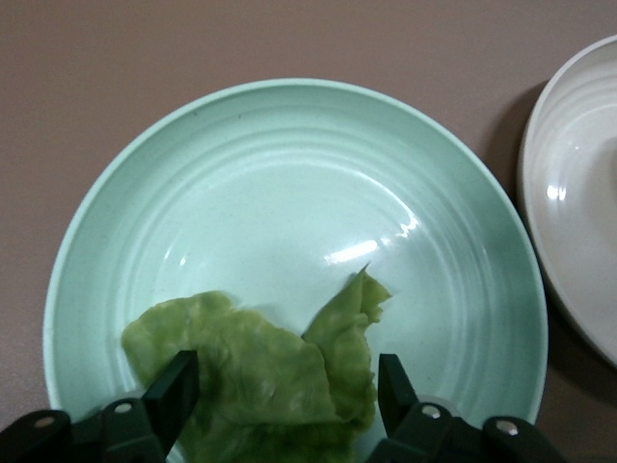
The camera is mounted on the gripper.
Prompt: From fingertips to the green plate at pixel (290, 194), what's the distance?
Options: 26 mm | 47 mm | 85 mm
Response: 85 mm

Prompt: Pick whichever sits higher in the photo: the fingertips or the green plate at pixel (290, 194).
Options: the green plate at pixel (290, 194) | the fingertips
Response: the green plate at pixel (290, 194)

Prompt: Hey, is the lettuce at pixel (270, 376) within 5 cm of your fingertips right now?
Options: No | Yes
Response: Yes

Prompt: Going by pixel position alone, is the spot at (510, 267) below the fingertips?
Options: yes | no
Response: no

